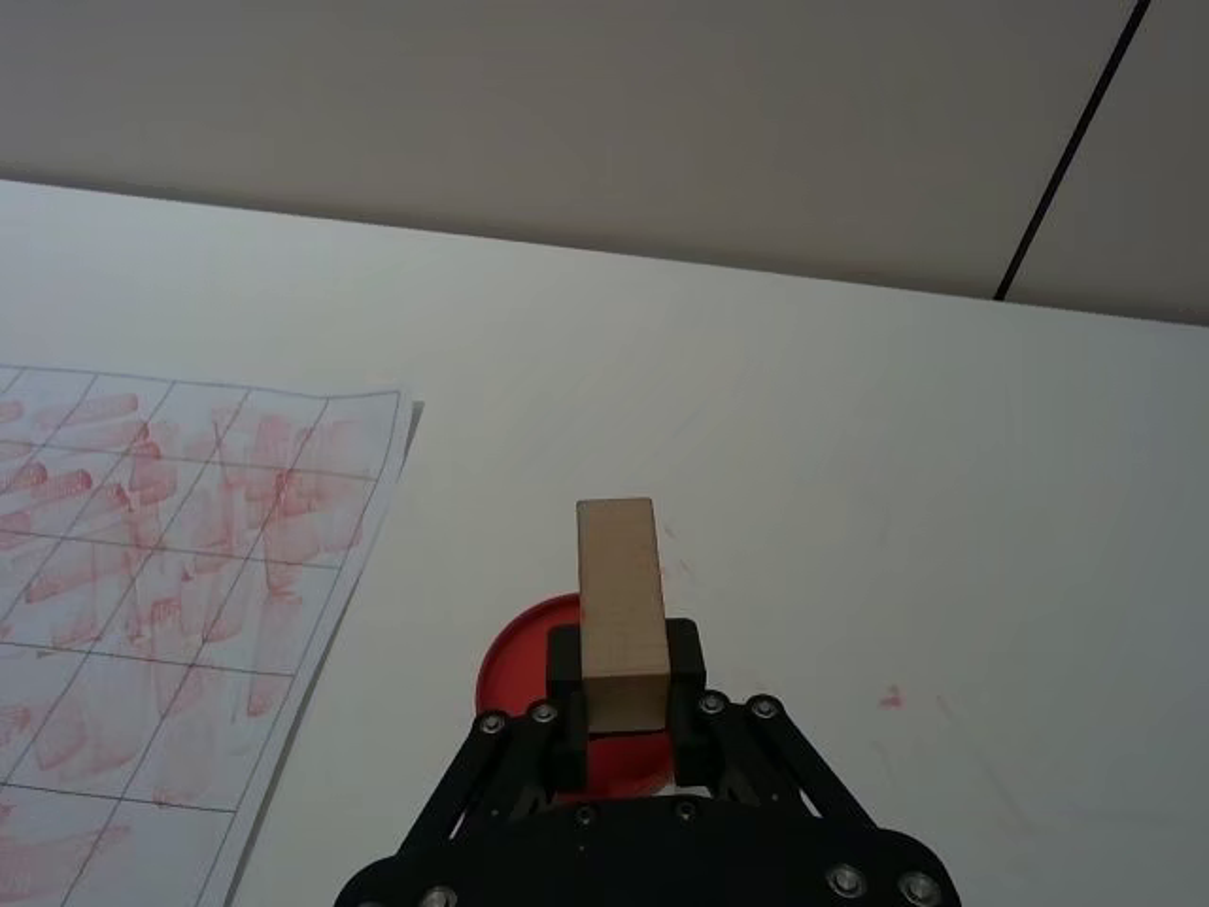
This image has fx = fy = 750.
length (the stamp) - 0.052 m
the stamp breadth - 0.018 m
